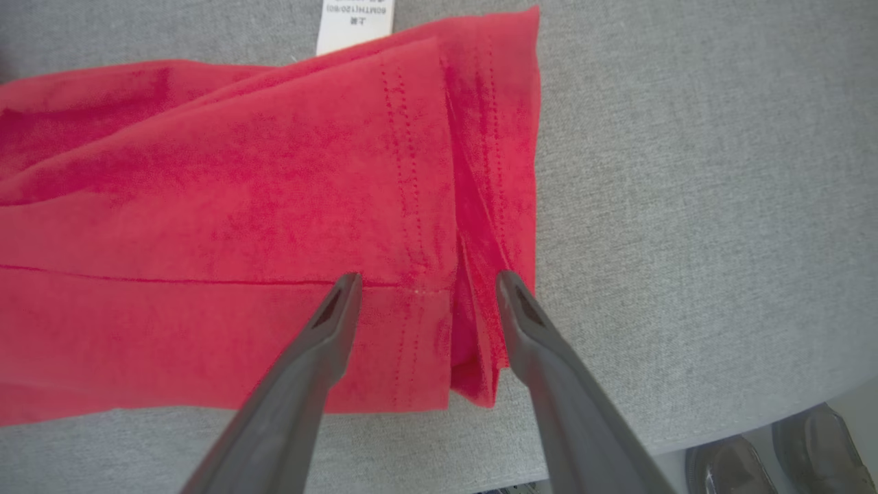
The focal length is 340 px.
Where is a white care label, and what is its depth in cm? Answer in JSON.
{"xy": [354, 19], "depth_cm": 11.8}
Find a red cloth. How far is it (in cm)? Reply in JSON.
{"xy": [211, 184], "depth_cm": 11.6}
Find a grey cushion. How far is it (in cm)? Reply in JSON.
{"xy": [708, 149], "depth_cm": 13.0}
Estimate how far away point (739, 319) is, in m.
0.134
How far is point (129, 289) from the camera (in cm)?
11.9
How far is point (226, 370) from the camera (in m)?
0.120
